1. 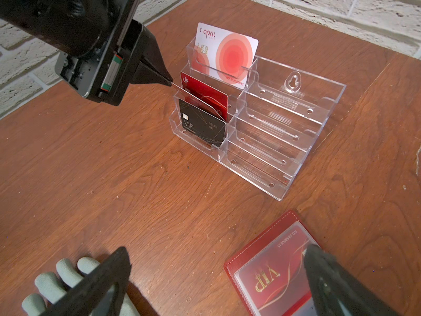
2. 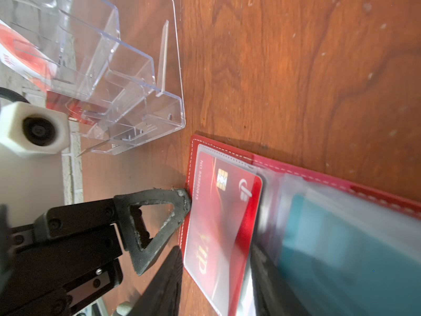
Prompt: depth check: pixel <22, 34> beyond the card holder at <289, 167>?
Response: Yep.

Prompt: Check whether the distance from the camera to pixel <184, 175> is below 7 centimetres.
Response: Nope.

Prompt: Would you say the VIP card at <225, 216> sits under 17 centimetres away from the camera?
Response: Yep.

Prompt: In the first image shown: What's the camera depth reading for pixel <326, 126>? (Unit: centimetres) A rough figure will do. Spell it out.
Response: Twenty-seven centimetres.

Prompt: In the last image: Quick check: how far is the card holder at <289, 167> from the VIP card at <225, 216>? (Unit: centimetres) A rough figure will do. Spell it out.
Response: Five centimetres.

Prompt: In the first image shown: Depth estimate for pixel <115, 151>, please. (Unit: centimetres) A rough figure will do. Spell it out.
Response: Thirty-one centimetres.

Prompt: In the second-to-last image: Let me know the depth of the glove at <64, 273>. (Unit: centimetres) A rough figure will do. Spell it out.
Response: Twenty-one centimetres.

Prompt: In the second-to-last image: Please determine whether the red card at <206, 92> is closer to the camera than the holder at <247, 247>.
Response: Nope.

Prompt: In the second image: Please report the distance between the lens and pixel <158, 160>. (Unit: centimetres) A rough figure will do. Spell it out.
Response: Eighteen centimetres.

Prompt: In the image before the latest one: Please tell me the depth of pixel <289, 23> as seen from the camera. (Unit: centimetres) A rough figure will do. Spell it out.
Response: Forty centimetres.

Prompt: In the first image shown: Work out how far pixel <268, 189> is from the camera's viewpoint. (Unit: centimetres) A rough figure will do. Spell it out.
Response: Twenty-four centimetres.

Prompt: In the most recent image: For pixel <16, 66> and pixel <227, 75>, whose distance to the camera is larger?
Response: Pixel <16, 66>.

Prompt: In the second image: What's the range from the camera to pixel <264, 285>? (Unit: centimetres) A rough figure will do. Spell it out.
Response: Seven centimetres.

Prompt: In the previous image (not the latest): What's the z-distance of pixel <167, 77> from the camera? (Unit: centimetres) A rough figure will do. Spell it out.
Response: Twenty-two centimetres.

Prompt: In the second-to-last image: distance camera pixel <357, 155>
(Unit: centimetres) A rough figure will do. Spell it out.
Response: Twenty-four centimetres.

